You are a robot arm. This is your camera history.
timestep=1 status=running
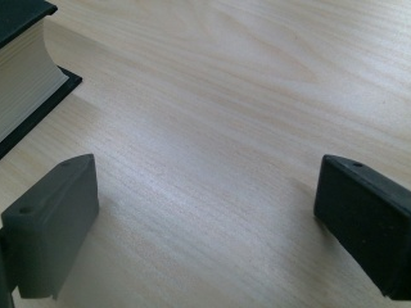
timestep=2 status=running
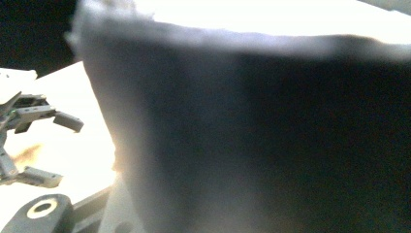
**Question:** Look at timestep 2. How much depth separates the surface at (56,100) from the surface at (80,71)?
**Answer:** by 3.4 in

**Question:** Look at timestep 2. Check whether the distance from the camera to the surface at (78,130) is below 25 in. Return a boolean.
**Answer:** True

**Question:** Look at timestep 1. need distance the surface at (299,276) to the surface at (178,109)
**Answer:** About 3.1 in.

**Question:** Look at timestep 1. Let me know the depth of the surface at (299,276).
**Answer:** That's 3.8 in.

